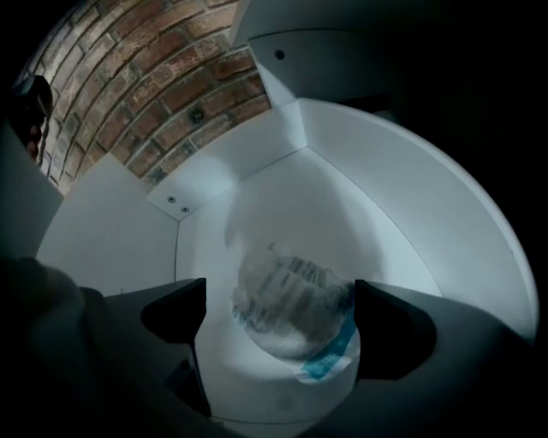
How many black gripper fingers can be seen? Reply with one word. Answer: Two
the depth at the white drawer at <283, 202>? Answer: Roughly 17.3 cm
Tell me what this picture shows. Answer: A gripper with black fingers is positioned over a crumpled, pale plastic-looking item with a blue part, inside a white drawer-like container near a brick-patterned surface.
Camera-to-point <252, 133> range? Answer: Roughly 16.6 cm
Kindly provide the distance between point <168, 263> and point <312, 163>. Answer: Roughly 28.4 cm
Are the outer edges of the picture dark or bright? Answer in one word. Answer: Dark
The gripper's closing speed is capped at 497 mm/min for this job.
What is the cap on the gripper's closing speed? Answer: The closing speed is capped at 497 mm/min.
